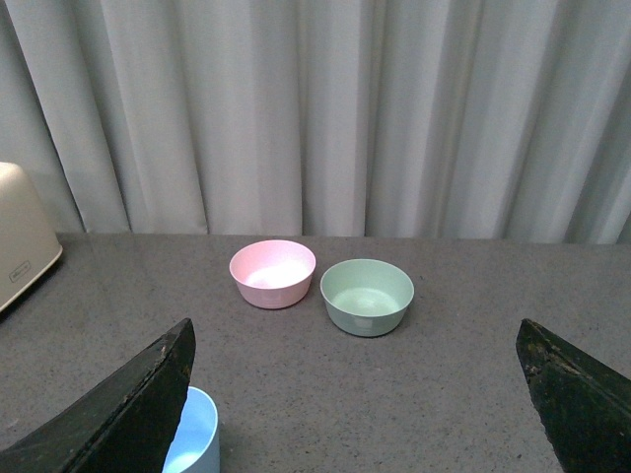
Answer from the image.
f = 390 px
Question: Next: depth of the surface at (x=280, y=137) minus depth of the surface at (x=387, y=419). Answer in centimetres.
Answer: About 23.2 cm.

Question: What's the distance to the surface at (x=136, y=185) from the camera position in centimetres?
Answer: About 68.0 cm.

Question: Need to know how much deeper the surface at (x=208, y=246) is than the surface at (x=504, y=51). Answer in centimetres.
Answer: About 10.6 cm.

Question: I'd like the distance from the camera to the surface at (x=554, y=114). Answer in centimetres.
Answer: About 62.6 cm.

Question: distance camera the surface at (x=114, y=71)
Answer in centimetres.
Answer: About 57.8 cm.

